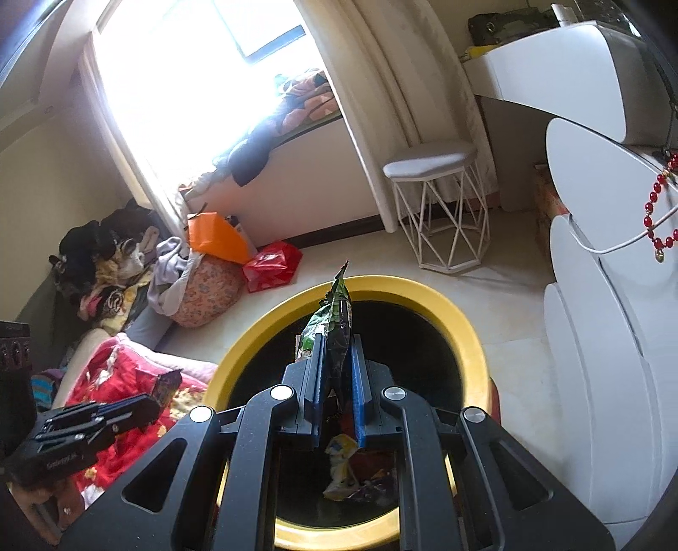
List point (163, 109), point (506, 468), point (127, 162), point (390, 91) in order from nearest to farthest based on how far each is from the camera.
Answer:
point (506, 468)
point (390, 91)
point (127, 162)
point (163, 109)

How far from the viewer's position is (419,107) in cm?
83.6

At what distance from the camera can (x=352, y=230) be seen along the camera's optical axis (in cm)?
146.5

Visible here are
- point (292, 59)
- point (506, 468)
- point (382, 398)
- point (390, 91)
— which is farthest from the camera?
point (292, 59)

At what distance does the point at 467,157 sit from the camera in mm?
677

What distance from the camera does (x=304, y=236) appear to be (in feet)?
5.186

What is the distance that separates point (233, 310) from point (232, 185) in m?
0.768

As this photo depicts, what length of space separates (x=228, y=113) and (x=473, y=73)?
66.88 inches

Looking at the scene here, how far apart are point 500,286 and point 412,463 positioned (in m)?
0.917

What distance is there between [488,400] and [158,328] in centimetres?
190.2

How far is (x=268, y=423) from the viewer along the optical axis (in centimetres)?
6.4

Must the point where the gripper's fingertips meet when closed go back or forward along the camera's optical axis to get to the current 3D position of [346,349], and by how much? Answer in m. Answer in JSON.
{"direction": "back", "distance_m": 0.020}

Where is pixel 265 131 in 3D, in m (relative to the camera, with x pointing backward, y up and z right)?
(-1.133, 0.747, -0.363)

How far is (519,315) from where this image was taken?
2.176 ft

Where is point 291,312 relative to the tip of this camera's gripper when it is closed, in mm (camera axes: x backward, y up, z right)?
(-169, -3, -54)

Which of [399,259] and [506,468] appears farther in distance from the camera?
[399,259]

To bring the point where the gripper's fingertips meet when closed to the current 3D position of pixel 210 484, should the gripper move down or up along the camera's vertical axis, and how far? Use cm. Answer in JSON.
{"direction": "down", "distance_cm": 2.0}

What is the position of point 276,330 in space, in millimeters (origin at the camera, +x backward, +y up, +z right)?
(-297, -62, -72)

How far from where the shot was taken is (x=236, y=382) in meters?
0.257

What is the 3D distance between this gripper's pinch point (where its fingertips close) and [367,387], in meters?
0.049

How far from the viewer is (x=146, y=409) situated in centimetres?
12.9

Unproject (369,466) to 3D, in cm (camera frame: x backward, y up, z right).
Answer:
(-29.1, -26.2, 4.5)

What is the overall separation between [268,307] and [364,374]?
1.287 metres

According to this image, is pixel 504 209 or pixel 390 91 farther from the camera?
pixel 504 209

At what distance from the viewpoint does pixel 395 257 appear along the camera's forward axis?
1.173 m

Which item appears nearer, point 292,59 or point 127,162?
point 292,59

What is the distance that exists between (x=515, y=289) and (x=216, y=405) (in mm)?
901
